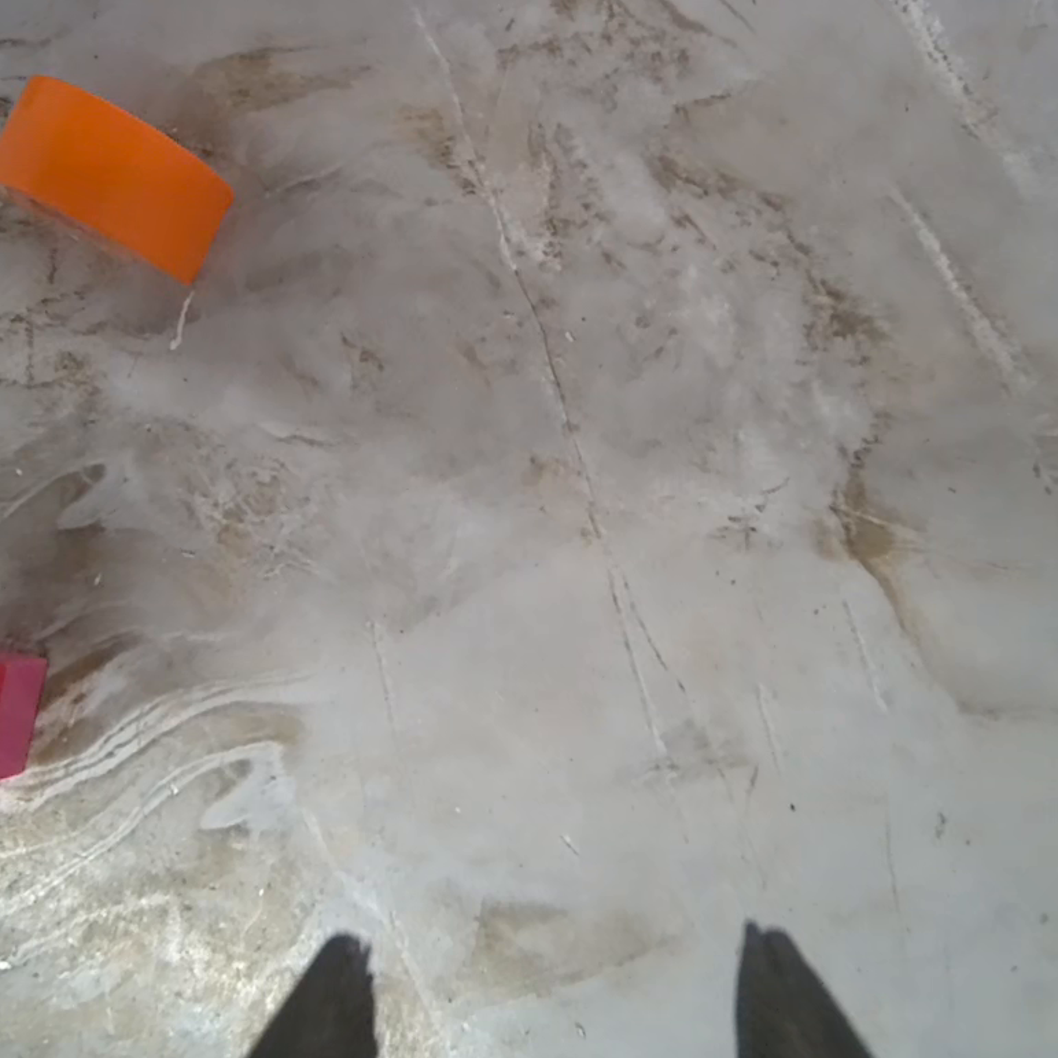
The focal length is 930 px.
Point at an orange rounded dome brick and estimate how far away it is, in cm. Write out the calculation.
Location: (83, 155)
Edge pixels: (87, 227), (142, 121)
Span in the image = sqrt((142 - 87)^2 + (227 - 121)^2) = 119 px
Actual span: about 3.2 cm
Depth = focal length * actual span / span in the image = 930 * 3.2 / 119 = 25.0 cm
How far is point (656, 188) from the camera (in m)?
0.286
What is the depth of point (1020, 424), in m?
0.273
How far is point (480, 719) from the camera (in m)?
0.268
